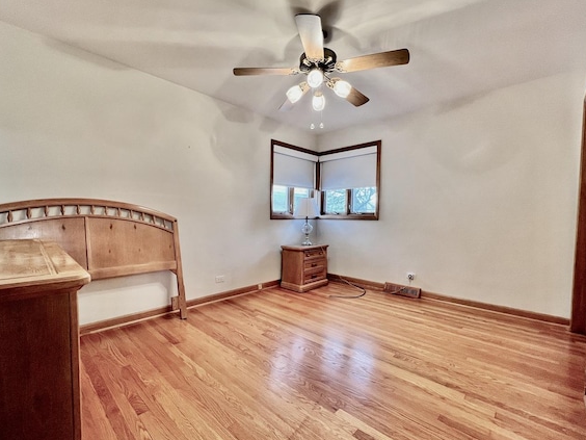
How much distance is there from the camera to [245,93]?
10.0 ft

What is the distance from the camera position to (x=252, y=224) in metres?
3.66

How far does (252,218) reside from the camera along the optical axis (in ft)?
12.0

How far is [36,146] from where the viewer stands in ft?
6.70

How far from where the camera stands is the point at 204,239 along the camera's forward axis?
3098mm

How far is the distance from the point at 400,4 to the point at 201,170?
2.32 meters

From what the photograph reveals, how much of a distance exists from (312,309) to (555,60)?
3.18 meters

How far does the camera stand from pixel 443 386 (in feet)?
5.43

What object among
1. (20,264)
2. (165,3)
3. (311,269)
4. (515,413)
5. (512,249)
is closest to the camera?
(20,264)

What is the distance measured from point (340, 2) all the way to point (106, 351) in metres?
2.95

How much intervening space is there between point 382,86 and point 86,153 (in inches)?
115

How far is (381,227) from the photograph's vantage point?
12.8ft

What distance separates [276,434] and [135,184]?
2.40 m

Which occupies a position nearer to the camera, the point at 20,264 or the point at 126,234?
the point at 20,264

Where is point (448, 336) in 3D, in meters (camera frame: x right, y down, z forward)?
(1.35, 1.03, 2.37)

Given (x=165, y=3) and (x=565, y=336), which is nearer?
(x=165, y=3)

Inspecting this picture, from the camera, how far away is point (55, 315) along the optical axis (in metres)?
0.69

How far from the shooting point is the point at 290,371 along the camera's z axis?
1.76m

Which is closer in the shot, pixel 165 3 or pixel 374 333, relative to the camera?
pixel 165 3

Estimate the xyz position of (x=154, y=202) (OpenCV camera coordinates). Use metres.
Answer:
(-1.43, -0.17, 2.69)

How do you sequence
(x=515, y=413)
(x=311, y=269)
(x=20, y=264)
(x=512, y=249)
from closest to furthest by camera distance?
(x=20, y=264), (x=515, y=413), (x=512, y=249), (x=311, y=269)

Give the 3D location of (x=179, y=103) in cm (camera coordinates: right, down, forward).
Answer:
(-123, -124, 287)

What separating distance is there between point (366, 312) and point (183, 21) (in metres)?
3.06
